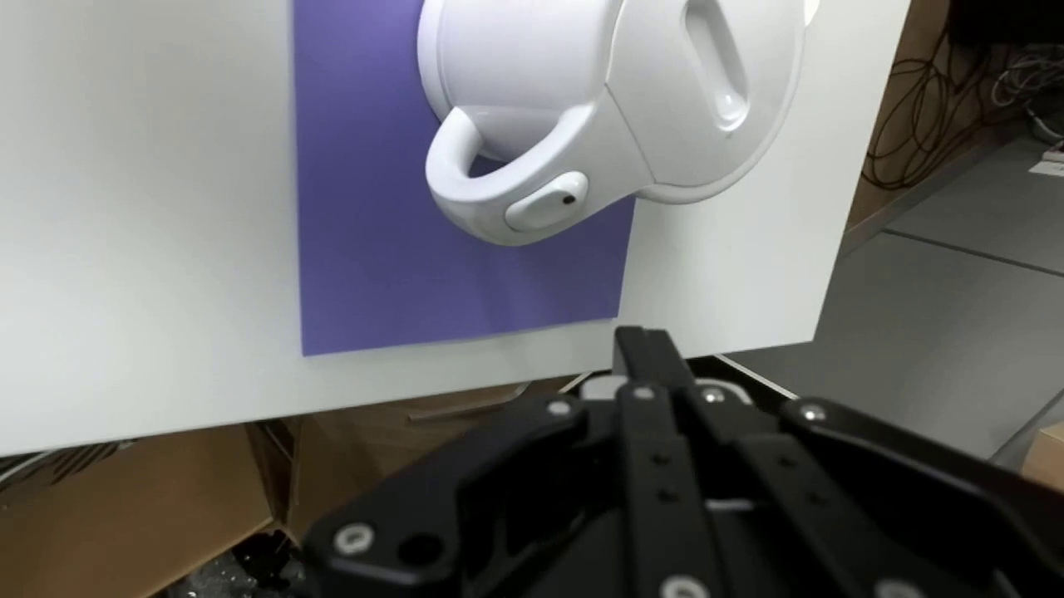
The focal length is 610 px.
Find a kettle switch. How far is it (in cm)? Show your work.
Position in the image: (545, 204)
Endpoints: (508, 227), (587, 184)
Apparent size = sqrt((587 - 508)**2 + (227 - 184)**2) = 90 px
Physical size ~ 3.8 cm
Depth = focal length * physical size / apparent size = 610 * 3.8 / 90 = 25.8 cm
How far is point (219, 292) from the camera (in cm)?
35.9
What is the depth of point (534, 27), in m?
0.26
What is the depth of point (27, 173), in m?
0.30
